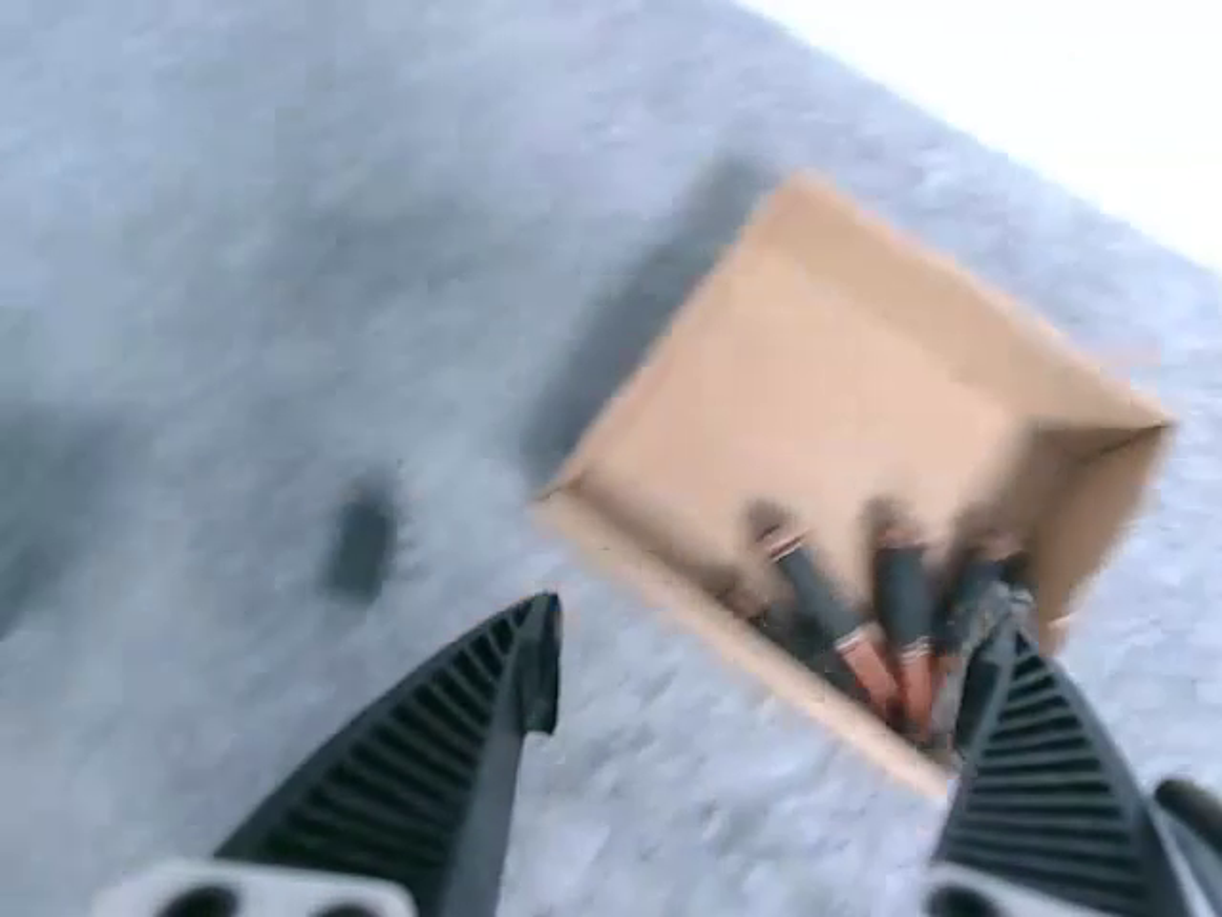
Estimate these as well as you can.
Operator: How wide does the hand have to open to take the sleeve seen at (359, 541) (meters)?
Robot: Probably around 0.021 meters.
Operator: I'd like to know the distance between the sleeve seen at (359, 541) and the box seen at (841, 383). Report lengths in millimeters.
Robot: roughly 184 millimeters
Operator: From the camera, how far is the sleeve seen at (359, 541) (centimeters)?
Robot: 29.4 centimeters from the camera.
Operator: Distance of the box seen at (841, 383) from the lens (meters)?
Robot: Approximately 0.326 meters.
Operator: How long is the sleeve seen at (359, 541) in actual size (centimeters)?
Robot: It's about 4.3 centimeters long.
